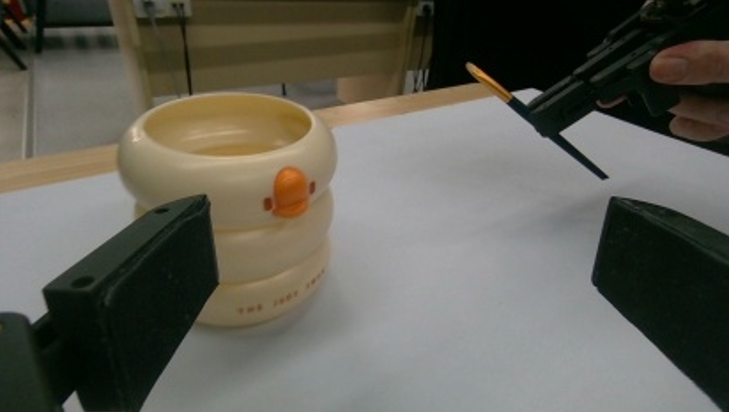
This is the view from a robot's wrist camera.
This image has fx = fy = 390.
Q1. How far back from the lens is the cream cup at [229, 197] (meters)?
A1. 0.159 m.

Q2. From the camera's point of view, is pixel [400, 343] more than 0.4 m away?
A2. No.

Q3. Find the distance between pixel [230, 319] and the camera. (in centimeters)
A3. 19.9 cm.

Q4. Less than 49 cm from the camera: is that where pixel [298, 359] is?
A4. Yes.

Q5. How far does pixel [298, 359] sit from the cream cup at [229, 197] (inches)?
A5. 3.7 in.

